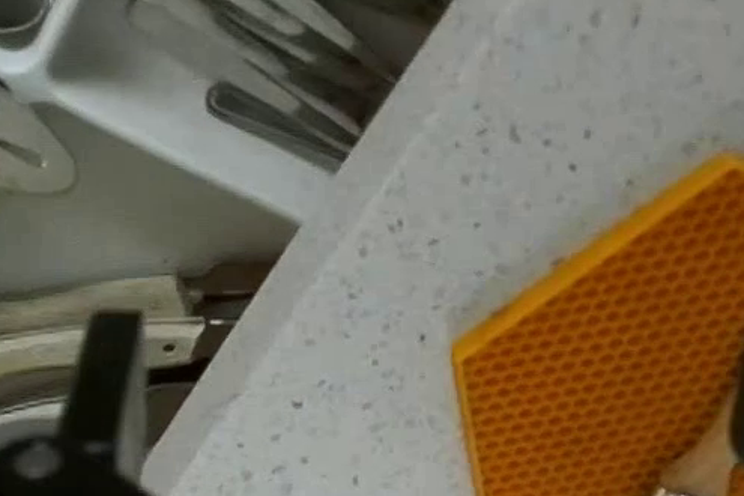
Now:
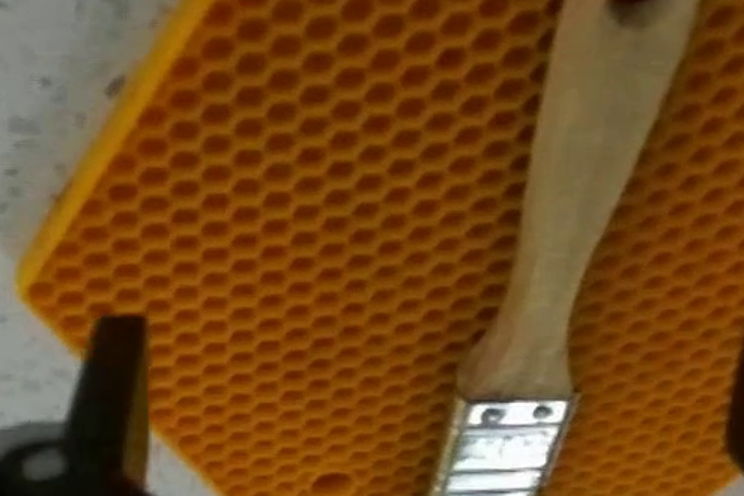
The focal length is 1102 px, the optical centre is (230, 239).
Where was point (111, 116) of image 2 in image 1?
[548, 277]
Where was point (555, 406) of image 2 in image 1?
out of view
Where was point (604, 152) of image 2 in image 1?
out of view
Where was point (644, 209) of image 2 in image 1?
out of view
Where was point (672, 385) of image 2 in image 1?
out of view
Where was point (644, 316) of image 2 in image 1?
out of view
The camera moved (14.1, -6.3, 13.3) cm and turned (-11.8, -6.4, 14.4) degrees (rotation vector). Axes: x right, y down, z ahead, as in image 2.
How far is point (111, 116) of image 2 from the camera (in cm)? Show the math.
Same point in image 1: (548, 277)
Lens distortion: small
Corrected for the turn = (548, 277) rotated by (11.8, 6.4, -14.4) degrees = (664, -55)
Shift in x = 664 − 111 = 553 px
Pixels from centre = 664 − 230 = 434 px
Depth = (focal length × move right − pixels from centre × move ahead) ÷ shift = (1102 × 14.1 − 434 × 13.3) ÷ 553 = (15538.2 − 5772.2) ÷ 553 = 9766 ÷ 553 = 17.7 cm
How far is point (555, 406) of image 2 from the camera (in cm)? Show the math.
Same point in image 1: out of view, so can't triangulate
Estimated depth ≈ 21.3 cm
